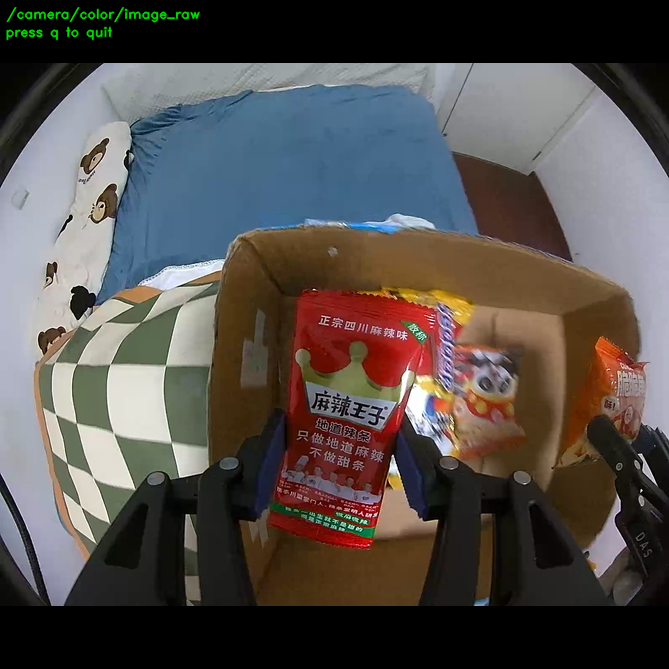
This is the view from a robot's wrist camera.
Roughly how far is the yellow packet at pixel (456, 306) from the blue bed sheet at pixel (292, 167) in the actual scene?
686 millimeters
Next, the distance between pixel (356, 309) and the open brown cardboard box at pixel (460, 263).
85 millimeters
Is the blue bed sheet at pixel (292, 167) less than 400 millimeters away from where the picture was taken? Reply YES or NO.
NO
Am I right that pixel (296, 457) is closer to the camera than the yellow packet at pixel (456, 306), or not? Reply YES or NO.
YES
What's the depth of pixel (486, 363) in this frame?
182 millimeters
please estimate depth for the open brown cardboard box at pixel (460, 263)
138 millimeters
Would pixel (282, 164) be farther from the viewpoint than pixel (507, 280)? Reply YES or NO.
YES
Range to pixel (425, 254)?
133 millimeters
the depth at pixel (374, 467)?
104 millimeters
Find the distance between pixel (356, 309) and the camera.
103 millimeters
